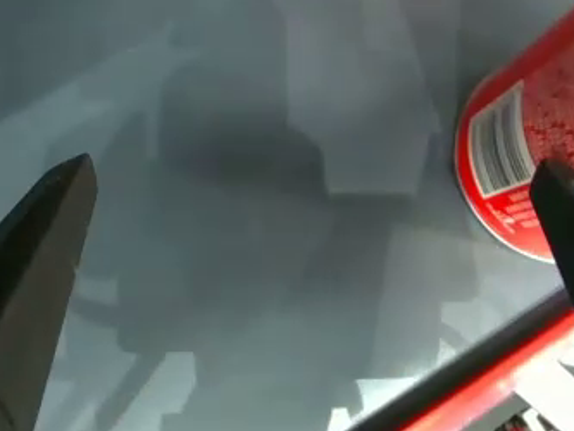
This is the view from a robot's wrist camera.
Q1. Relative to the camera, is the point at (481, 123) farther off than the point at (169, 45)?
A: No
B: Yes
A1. A

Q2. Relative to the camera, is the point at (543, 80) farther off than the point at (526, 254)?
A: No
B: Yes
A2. A

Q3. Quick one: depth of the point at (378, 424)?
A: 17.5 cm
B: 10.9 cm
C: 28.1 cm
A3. A

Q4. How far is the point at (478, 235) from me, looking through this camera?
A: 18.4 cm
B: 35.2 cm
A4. A

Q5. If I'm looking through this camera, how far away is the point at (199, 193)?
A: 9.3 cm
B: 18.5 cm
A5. B

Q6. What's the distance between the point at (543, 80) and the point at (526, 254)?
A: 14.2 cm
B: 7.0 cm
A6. B

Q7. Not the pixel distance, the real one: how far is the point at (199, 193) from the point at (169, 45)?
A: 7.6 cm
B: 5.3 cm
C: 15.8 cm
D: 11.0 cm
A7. B

